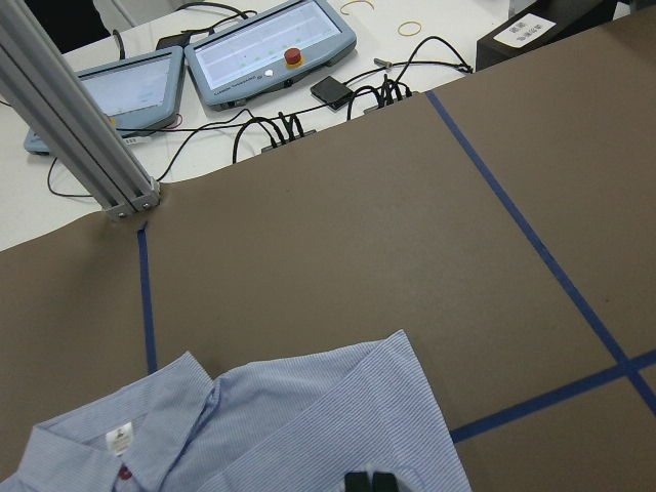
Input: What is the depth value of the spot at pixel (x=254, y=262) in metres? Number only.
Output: 0.518
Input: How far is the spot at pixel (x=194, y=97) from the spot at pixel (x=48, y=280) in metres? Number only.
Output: 0.469
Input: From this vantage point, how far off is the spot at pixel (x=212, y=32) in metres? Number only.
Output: 1.001
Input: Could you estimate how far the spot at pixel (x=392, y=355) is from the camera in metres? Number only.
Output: 0.420
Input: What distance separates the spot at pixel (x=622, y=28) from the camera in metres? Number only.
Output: 0.615
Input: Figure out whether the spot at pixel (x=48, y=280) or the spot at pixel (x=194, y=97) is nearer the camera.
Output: spot at pixel (x=48, y=280)
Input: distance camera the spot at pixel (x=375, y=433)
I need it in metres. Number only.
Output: 0.387
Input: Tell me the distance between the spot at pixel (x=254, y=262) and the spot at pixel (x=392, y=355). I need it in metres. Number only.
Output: 0.185
